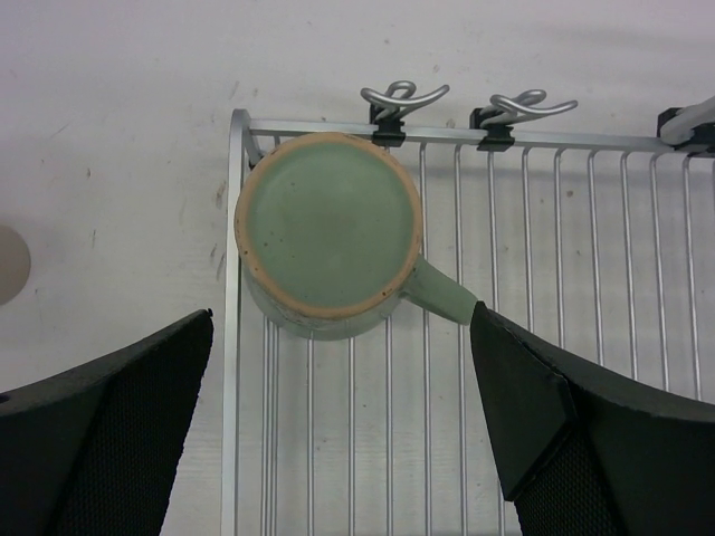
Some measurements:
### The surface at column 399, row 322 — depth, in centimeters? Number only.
32.2

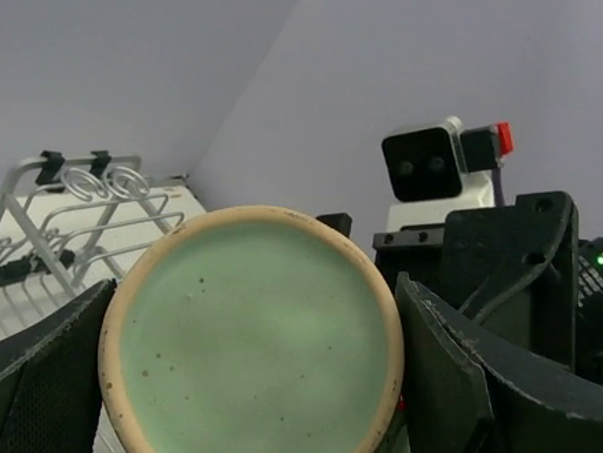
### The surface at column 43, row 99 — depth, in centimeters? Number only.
73.4

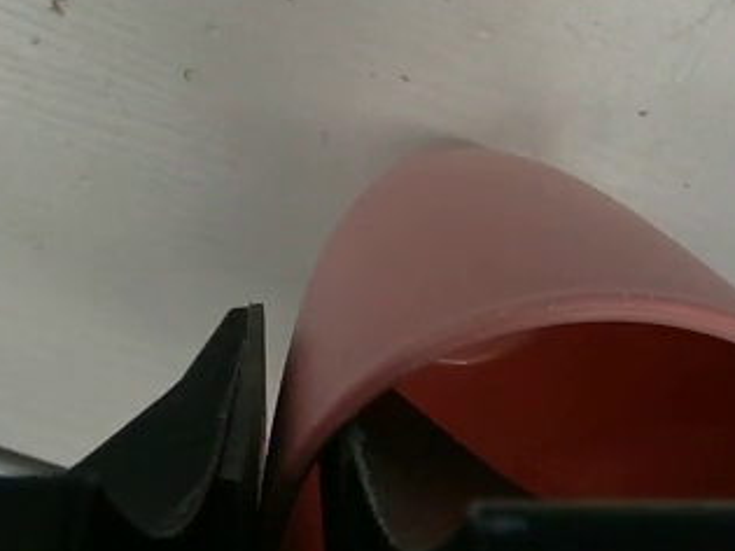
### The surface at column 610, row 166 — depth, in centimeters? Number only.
21.3

